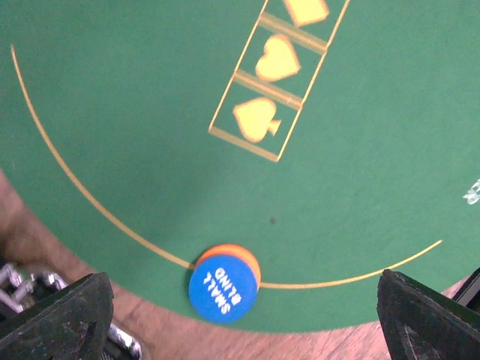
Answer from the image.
Q: What's the left-right separation from the fingertips to the orange disc?
A: left by 1.2cm
Q: What forward advance puts the fingertips level with the orange disc?
A: 10.0cm
